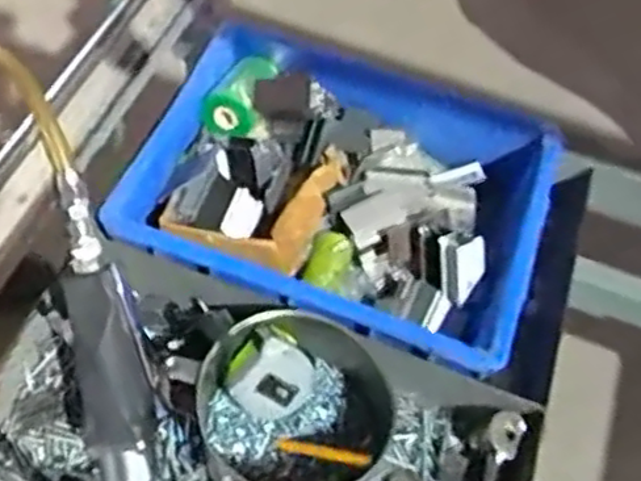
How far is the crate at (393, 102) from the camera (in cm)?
74.0
